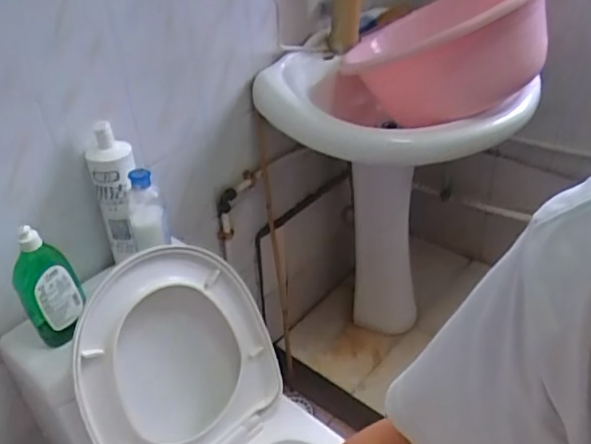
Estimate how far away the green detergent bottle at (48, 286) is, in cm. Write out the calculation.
Opposite edges: (19, 229), (72, 337)
Real span ~ 18.5 cm
Span in the image = sqrt((72 - 19)**2 + (337 - 229)**2) = 120 px
Focal length ~ 580 px
Distance = focal length * real span / span in the image = 580 * 18.5 / 120 = 89.4 cm
